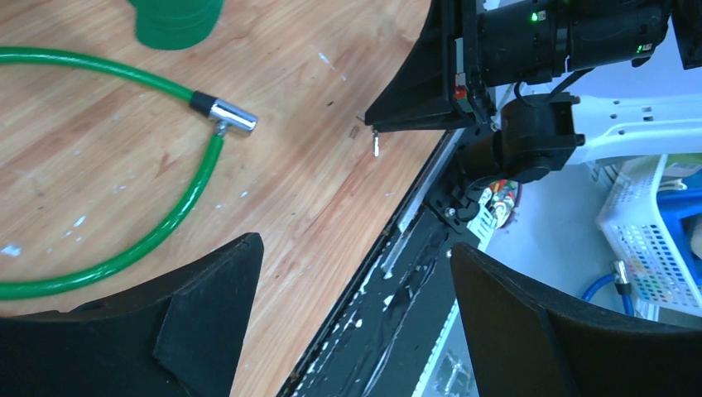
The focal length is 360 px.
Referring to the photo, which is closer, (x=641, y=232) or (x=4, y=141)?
(x=4, y=141)

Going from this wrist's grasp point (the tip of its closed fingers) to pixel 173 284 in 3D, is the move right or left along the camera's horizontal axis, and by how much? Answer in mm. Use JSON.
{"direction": "left", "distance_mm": 46}

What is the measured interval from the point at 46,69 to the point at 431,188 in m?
0.390

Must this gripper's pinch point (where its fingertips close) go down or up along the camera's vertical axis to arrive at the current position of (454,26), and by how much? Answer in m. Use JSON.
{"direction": "up", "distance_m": 0.151}

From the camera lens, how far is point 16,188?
250 mm

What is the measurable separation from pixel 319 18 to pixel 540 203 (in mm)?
435

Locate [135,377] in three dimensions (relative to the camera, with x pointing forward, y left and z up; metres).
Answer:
(0.067, 0.042, -0.033)

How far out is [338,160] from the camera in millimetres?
395

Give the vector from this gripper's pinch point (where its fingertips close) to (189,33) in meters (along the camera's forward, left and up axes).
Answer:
(0.042, 0.090, 0.110)

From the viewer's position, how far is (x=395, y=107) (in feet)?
0.974

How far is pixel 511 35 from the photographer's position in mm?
248

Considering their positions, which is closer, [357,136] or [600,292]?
[357,136]

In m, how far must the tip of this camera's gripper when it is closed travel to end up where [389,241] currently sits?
0.263

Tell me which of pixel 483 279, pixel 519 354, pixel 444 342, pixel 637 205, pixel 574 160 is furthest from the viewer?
pixel 637 205

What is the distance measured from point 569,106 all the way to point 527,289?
1.165 ft

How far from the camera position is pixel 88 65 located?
0.930 feet

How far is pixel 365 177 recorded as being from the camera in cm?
40.9

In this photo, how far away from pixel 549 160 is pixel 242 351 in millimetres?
356

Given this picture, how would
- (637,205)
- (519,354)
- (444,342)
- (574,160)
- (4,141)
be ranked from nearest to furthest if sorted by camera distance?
1. (519,354)
2. (4,141)
3. (574,160)
4. (444,342)
5. (637,205)

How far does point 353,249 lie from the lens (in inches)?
15.02

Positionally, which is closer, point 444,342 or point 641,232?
point 444,342

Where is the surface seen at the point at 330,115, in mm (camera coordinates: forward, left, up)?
(402, 30, 98)

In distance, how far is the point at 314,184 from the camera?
0.373m

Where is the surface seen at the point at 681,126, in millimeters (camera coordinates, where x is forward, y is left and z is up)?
(340, -312, 73)

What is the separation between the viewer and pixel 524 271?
0.521 m

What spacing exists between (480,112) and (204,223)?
9.78 inches

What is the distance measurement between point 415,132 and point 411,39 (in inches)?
5.62
